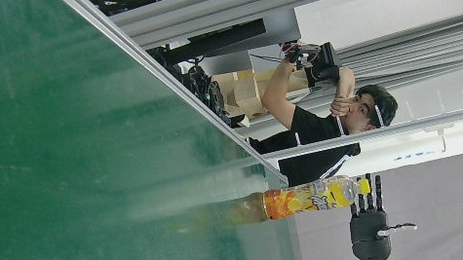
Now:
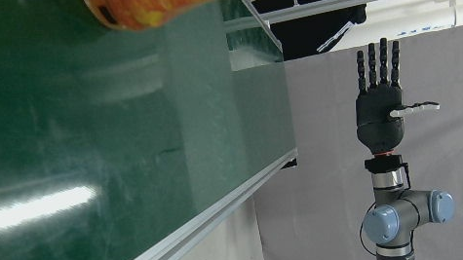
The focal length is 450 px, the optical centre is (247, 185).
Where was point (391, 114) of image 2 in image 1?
[378, 233]
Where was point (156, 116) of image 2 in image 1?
[210, 245]
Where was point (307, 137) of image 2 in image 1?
[313, 253]
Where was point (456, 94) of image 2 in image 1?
[437, 215]
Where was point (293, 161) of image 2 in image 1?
out of view
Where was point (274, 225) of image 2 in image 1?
out of view
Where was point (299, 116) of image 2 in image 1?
[305, 234]
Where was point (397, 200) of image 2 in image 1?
out of view
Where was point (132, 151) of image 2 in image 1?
out of view
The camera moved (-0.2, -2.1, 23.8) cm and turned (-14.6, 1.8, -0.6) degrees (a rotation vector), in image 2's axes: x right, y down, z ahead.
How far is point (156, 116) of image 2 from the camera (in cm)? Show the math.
Same point in image 1: (210, 245)
Lens distortion: small
With the camera's turn undone = (210, 245) rotated by (14.6, -1.8, 0.6) degrees = (196, 129)
Parallax in x = 196 - 156 = 40 px
Pixels from centre = 196 - 247 = -51 px
Depth = (focal length × move right - pixels from centre × move ahead) / parallax = (450 × (-0.2) - (-51) × 23.8) / 40 = (-90 - (-1213.8)) / 40 = 1123.8 / 40 = 28.1 cm
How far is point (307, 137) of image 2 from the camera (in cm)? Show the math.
Same point in image 1: (313, 253)
Lens distortion: small
With the camera's turn undone = (313, 253) rotated by (14.6, -1.8, 0.6) degrees = (298, 138)
Parallax in x = 298 - 307 = -9 px, too small to triangulate
Estimated depth ≈ 144.7 cm
